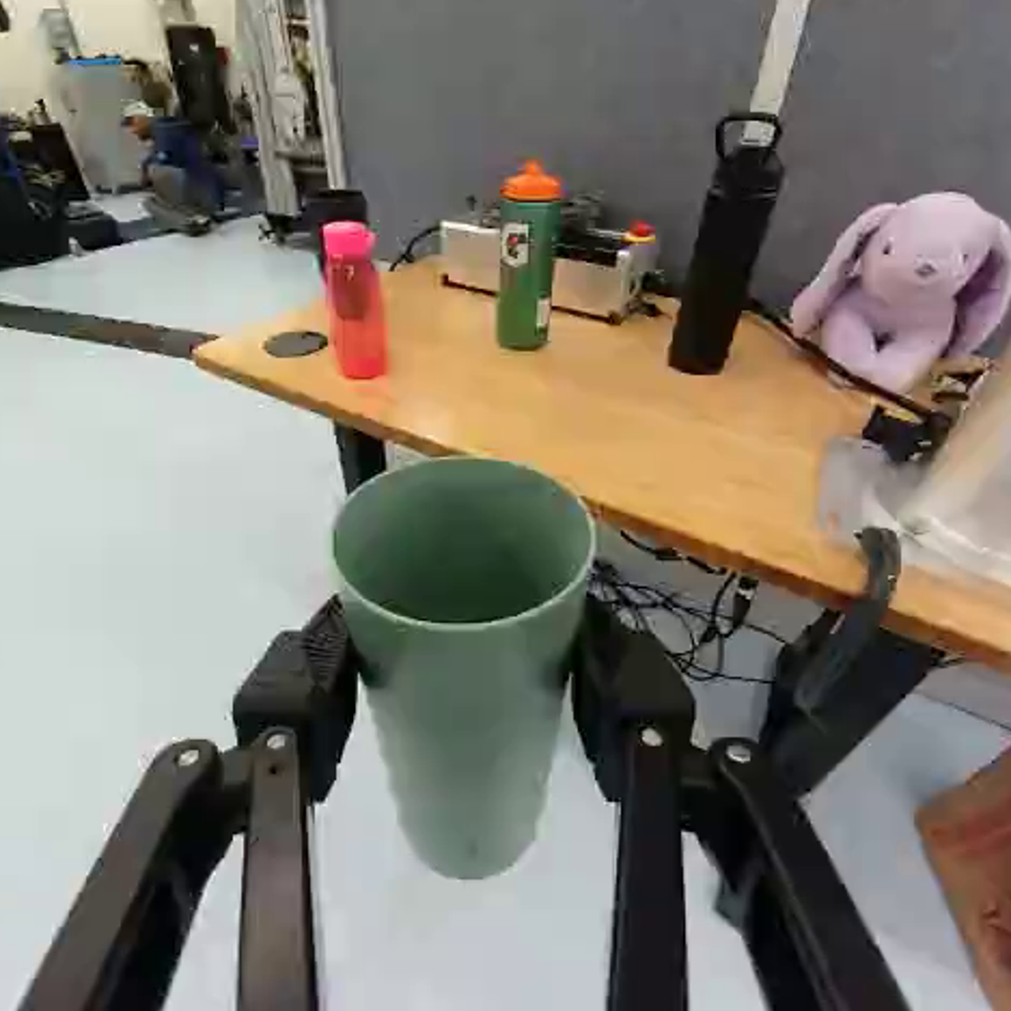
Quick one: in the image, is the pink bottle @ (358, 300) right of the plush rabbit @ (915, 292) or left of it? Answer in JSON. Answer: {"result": "left"}
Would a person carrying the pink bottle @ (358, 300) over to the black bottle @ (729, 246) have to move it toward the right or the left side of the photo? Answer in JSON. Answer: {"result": "right"}
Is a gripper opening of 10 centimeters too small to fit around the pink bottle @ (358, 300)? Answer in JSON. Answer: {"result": false}
